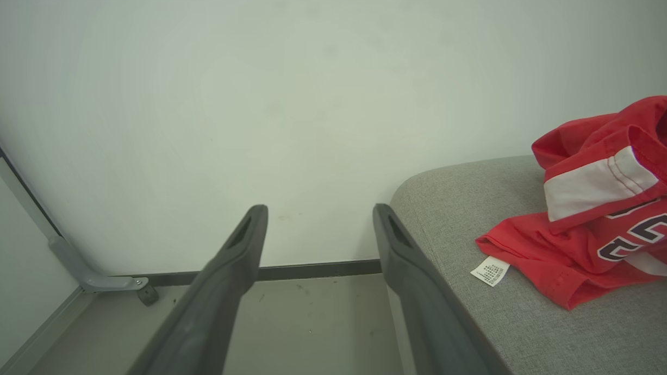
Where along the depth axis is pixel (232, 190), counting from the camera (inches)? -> 23.8
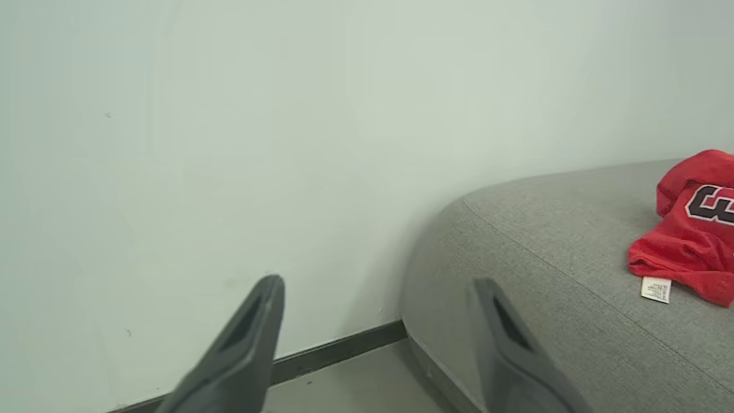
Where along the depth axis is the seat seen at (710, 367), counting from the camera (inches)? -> 14.7
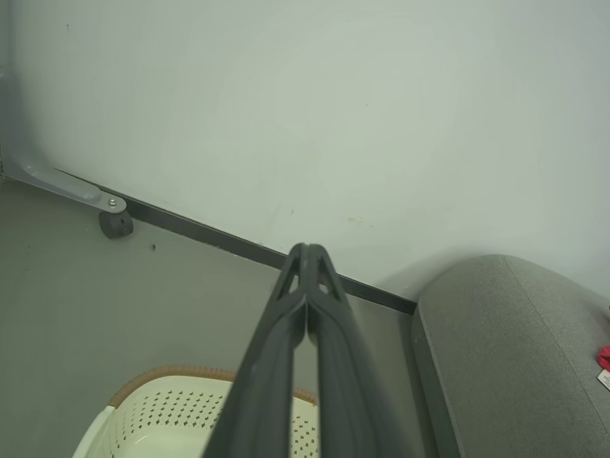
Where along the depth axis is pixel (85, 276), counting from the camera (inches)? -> 20.4
